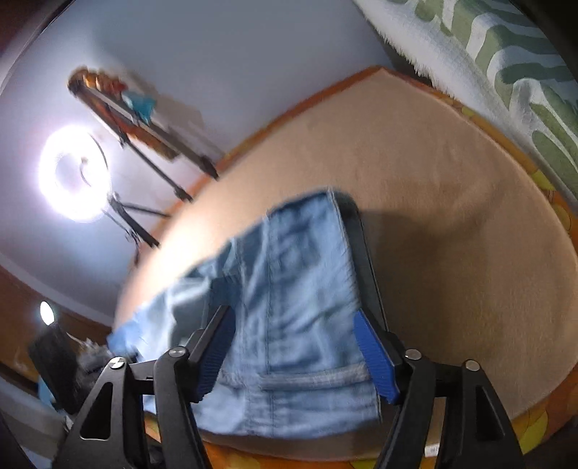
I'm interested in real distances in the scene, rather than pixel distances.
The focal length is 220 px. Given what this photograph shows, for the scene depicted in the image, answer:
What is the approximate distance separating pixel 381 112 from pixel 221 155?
1.433 feet

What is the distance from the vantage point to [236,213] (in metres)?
0.343

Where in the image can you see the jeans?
(300, 289)

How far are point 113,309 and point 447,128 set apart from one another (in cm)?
210.7

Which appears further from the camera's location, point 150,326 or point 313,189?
point 150,326

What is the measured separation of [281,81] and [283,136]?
17.3 cm

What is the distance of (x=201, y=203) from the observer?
0.466 m

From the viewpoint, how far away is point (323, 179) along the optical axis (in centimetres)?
25.8

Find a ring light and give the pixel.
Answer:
[74,172]

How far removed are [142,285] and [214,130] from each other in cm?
46.0

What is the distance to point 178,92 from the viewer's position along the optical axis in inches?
14.96

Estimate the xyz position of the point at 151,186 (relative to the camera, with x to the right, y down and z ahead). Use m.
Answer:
(-0.441, -0.197, 0.581)

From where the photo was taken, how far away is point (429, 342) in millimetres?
120

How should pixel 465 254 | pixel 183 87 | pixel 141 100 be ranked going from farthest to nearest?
pixel 183 87 > pixel 141 100 > pixel 465 254

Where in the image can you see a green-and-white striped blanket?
[506, 71]

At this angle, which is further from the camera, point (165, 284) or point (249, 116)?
point (249, 116)

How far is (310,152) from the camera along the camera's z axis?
304 millimetres

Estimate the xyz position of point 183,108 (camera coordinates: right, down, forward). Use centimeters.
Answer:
(-26.4, -34.7, 41.8)

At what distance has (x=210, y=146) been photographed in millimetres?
520

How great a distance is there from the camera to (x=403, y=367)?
0.212 feet
